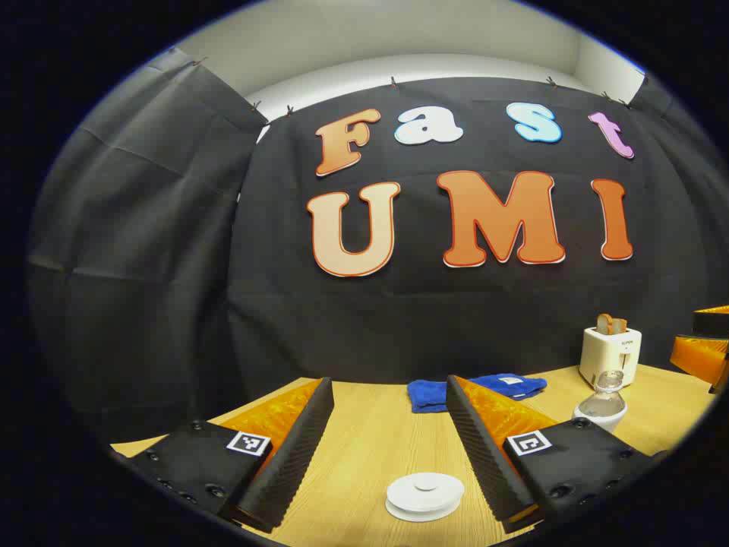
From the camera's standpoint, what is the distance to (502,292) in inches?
23.26

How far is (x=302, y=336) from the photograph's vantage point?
0.775 m

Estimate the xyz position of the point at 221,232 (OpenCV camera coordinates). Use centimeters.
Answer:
(-49.8, -15.9, 72.6)

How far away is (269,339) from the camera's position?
0.777 metres

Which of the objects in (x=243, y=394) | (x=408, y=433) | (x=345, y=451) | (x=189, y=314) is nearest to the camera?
(x=345, y=451)

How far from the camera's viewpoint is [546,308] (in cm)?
53.9

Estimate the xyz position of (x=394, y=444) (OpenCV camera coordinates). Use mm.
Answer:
(47, 371, 356)

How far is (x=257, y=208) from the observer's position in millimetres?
816

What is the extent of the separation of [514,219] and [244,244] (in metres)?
0.880

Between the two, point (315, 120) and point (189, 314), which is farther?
point (315, 120)

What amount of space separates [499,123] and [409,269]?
658mm

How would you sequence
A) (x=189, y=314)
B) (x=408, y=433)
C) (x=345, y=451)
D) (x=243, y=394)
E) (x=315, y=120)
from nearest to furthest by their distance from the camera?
(x=345, y=451) < (x=408, y=433) < (x=189, y=314) < (x=243, y=394) < (x=315, y=120)

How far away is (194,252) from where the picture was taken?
611mm

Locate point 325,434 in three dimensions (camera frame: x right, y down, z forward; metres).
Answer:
(-0.092, 0.378, 0.396)

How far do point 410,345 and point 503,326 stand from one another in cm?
28.0

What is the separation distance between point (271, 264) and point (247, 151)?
0.601 m

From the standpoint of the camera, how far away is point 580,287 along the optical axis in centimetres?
49.2

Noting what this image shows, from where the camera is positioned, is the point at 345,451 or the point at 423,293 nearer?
the point at 345,451

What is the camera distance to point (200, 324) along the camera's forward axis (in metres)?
0.597

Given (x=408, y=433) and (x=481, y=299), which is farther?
(x=481, y=299)

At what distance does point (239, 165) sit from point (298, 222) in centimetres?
41.8

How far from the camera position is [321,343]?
0.763m

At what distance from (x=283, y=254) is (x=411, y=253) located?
16.85 inches
